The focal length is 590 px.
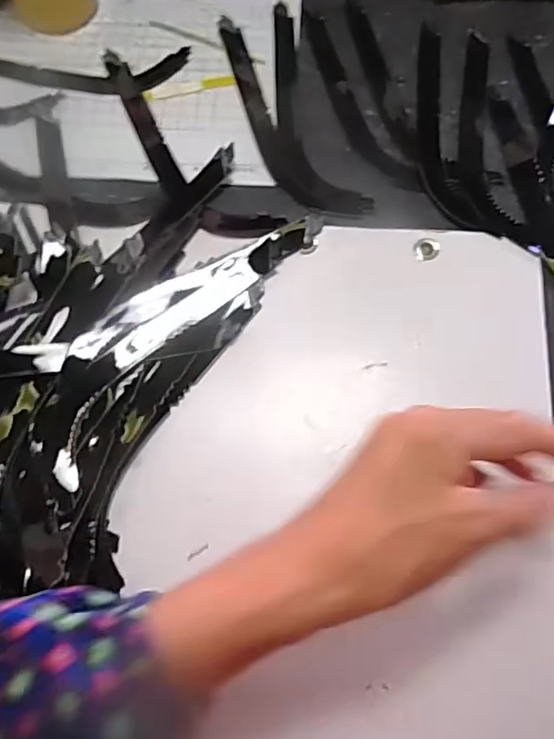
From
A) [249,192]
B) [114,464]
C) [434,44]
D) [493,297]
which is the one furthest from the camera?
[434,44]

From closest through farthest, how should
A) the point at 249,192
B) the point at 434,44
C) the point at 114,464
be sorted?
the point at 114,464 < the point at 249,192 < the point at 434,44

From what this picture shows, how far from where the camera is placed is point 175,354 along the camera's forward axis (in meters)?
0.364

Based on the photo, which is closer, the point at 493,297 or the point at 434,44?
the point at 493,297

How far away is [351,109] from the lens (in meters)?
0.438

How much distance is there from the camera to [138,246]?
15.39 inches

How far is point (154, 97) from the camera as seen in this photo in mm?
444

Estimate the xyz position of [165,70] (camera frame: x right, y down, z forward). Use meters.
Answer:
(-0.087, -0.234, 0.457)

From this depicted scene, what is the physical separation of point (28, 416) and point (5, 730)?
7.17 inches

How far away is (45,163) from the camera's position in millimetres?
420

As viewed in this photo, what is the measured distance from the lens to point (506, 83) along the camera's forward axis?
1.449 feet

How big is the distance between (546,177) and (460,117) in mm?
79

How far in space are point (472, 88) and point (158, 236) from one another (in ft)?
0.870

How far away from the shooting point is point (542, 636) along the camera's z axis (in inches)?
11.96

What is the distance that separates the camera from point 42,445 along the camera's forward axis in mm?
337

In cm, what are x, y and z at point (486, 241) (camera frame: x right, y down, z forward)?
(13.8, -8.4, 38.3)

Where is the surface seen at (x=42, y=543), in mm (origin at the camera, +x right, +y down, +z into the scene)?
(-122, 91, 310)

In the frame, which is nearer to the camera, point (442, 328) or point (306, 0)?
point (442, 328)

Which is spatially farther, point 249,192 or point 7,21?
point 7,21

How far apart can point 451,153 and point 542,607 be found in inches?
11.86

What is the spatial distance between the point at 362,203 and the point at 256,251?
83 millimetres

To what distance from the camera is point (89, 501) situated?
324 mm

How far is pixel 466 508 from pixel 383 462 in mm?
34
